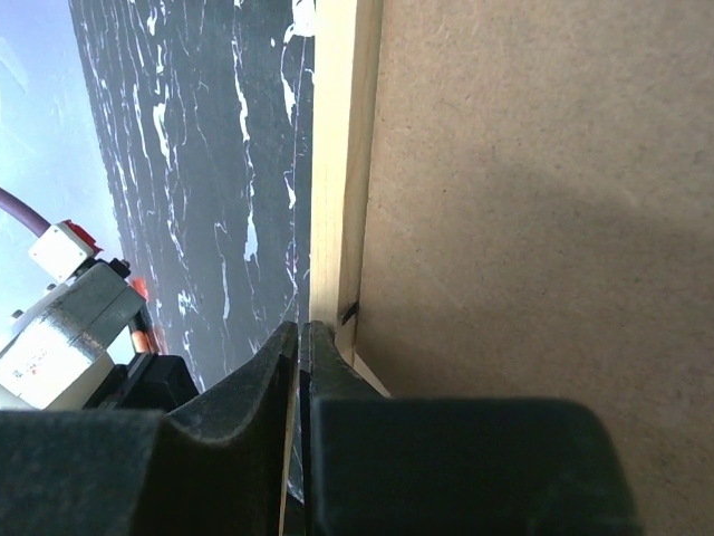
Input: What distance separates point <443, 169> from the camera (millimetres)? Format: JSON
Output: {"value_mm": 102}
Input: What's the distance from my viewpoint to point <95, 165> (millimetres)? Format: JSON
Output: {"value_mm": 539}
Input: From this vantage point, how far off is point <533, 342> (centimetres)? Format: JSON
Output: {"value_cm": 9.7}
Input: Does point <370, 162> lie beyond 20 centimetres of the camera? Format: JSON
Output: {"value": false}
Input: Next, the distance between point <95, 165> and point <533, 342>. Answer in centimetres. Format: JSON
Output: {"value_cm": 57.2}
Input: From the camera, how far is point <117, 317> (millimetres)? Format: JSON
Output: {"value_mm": 179}
